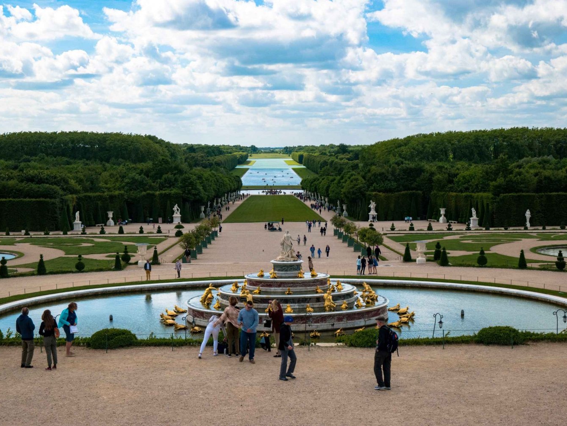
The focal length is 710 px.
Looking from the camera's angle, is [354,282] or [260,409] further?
[354,282]

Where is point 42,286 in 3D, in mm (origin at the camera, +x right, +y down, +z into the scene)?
(-11919, 3631, 34765)

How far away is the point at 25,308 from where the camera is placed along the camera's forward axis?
1744 cm

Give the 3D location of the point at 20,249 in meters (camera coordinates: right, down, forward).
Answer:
(-20.63, 2.83, 55.12)

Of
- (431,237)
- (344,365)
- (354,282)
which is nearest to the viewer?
(344,365)

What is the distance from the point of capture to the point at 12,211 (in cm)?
7467

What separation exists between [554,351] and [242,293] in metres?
11.4

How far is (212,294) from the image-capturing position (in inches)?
1230

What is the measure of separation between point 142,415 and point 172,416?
62 centimetres

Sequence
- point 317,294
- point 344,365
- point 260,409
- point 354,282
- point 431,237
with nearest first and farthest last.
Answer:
point 260,409, point 344,365, point 317,294, point 354,282, point 431,237

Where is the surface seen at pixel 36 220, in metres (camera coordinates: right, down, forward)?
(-26.24, 0.77, 74.82)

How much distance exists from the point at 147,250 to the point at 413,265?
21167 millimetres

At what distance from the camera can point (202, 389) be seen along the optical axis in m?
16.2

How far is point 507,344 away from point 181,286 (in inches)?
716

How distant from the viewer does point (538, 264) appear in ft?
143

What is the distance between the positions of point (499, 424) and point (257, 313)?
22.9ft

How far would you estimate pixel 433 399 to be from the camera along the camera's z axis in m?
15.3

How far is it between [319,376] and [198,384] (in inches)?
116

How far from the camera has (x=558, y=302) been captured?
29373 mm

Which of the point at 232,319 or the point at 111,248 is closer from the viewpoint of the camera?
the point at 232,319

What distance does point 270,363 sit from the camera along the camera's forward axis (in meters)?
18.6

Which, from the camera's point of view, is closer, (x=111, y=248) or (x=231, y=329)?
(x=231, y=329)

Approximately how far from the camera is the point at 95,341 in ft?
67.5
